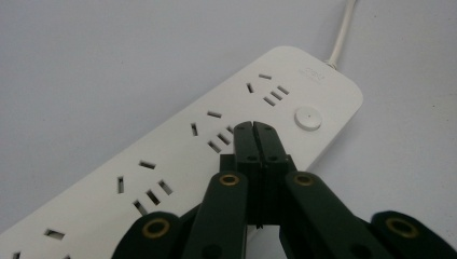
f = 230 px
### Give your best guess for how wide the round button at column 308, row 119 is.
About 1.4 centimetres across.

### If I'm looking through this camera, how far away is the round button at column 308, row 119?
12.4 centimetres, roughly.

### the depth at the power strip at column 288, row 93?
13.7 centimetres, roughly.

